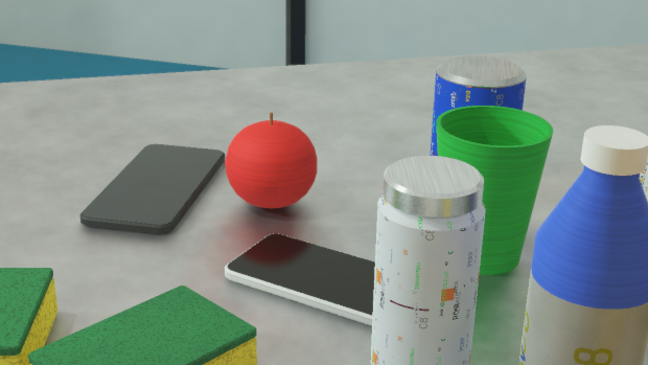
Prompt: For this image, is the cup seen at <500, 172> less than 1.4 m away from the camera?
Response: yep

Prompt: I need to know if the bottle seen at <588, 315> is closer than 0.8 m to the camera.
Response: yep

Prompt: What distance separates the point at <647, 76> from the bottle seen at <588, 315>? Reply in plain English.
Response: My estimate is 0.753 m.

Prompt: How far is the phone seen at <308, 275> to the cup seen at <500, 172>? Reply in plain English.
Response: I'd say 0.152 m.

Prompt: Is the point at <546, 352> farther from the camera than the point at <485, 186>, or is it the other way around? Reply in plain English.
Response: The point at <485, 186> is farther.

